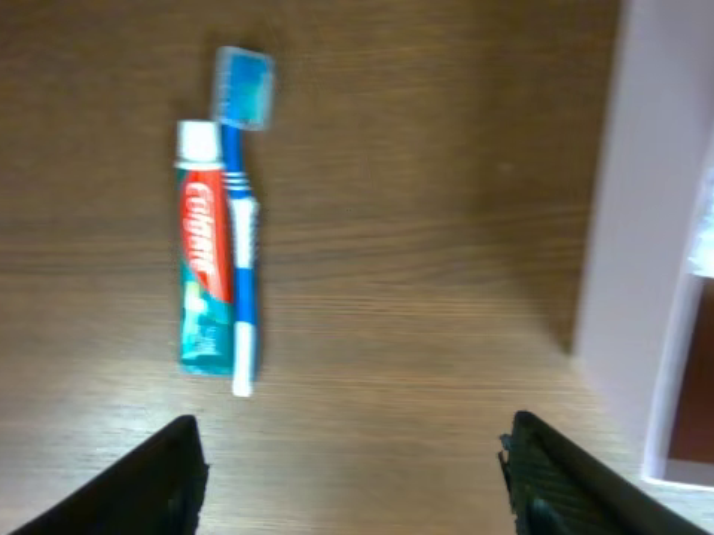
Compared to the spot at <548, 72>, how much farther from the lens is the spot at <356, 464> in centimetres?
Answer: The spot at <356, 464> is 7.4cm farther back.
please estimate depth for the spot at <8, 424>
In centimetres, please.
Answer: 32.7cm or so.
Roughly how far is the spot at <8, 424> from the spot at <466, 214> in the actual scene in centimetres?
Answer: roughly 33.3cm
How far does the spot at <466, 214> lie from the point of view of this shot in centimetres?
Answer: It's about 24.3cm away.
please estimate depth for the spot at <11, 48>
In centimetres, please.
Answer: The camera is 25.4cm from the spot at <11, 48>.
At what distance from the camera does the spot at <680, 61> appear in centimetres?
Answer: 16.0cm from the camera.
